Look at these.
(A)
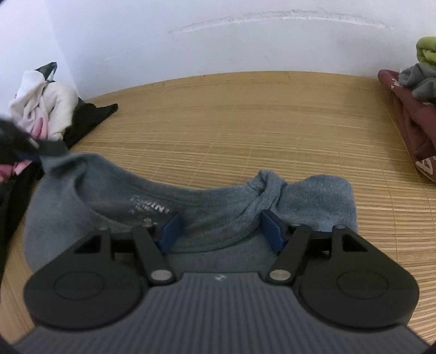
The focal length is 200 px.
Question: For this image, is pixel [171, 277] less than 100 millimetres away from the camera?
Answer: Yes

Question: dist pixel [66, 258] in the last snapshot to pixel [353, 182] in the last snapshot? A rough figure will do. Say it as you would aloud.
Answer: Two hundred sixty-one millimetres

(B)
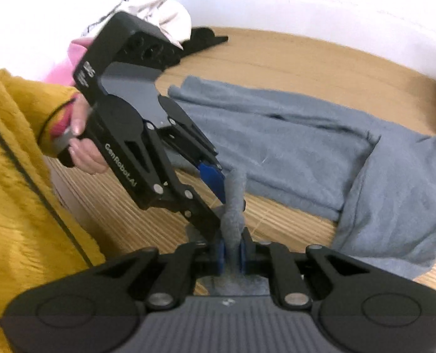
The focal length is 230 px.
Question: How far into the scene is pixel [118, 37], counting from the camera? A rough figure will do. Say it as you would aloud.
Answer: One hundred fifty-two millimetres

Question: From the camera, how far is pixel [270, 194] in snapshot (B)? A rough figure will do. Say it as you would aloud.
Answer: Two hundred seventy-eight millimetres

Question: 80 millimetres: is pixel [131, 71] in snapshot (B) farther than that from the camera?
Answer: Yes

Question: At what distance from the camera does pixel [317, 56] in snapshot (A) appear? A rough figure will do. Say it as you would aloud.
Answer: Three hundred forty-nine millimetres

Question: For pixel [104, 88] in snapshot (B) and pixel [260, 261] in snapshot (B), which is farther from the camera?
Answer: Pixel [104, 88] in snapshot (B)

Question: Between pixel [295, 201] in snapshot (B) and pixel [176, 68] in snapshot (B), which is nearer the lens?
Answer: Pixel [295, 201] in snapshot (B)

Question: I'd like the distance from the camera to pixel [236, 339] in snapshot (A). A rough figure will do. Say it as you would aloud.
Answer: Thirty-seven millimetres

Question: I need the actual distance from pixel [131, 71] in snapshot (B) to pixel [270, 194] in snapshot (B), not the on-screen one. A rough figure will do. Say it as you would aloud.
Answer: Two hundred seven millimetres

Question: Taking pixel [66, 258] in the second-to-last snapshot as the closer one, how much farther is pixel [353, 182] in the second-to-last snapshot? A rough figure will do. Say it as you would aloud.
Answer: One hundred forty-two millimetres

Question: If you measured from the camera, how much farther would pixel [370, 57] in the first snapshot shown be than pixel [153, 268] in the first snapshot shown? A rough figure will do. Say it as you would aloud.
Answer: Two hundred twenty-four millimetres

